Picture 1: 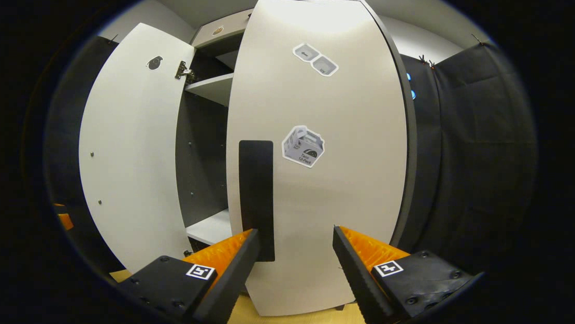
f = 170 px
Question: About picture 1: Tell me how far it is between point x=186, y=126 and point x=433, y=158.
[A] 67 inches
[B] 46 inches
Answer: B

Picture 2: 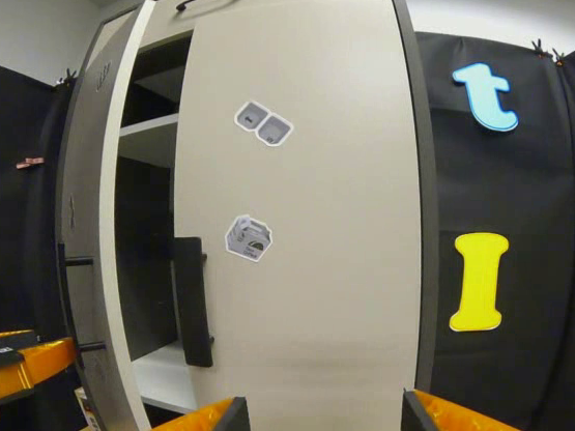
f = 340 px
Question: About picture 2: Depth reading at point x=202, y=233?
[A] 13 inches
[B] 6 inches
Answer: A

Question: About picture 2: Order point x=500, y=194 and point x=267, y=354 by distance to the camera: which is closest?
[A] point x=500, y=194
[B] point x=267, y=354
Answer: B

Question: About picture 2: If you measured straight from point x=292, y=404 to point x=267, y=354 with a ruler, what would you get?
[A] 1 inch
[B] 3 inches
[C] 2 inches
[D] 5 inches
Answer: B

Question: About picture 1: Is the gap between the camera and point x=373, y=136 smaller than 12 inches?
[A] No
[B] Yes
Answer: B

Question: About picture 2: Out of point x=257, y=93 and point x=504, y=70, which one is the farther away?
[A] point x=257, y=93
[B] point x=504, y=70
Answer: B

